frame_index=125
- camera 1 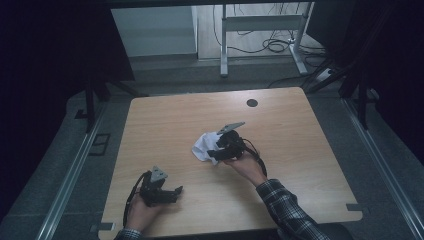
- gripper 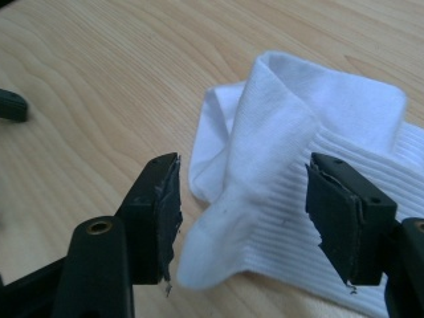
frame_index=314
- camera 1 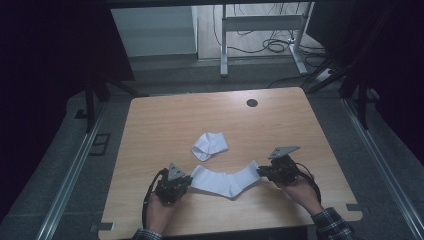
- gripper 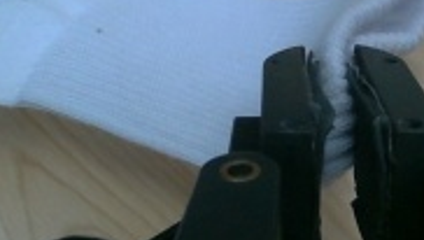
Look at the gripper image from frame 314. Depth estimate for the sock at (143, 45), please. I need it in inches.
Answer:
Approx. 6.2 inches
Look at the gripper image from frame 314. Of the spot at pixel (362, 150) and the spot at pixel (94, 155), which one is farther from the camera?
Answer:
The spot at pixel (94, 155)
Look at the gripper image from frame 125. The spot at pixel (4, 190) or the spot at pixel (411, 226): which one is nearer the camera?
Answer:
The spot at pixel (411, 226)
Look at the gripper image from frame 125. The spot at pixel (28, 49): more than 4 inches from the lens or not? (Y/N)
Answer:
Y
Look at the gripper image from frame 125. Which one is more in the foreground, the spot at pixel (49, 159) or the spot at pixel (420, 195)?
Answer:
The spot at pixel (420, 195)
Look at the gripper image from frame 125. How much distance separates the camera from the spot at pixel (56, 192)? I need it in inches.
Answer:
Approx. 7.6 inches
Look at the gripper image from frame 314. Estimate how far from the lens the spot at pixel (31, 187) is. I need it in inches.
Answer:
Approx. 6.5 inches
